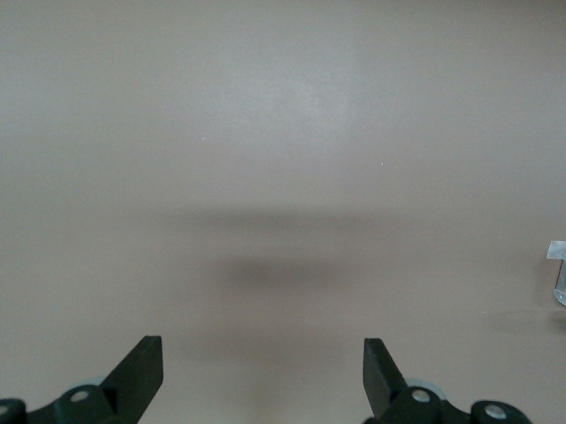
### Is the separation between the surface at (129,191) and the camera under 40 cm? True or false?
False

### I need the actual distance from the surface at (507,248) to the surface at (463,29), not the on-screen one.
Roughly 34 cm

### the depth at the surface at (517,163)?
Roughly 52 cm

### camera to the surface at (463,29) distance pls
Roughly 49 cm

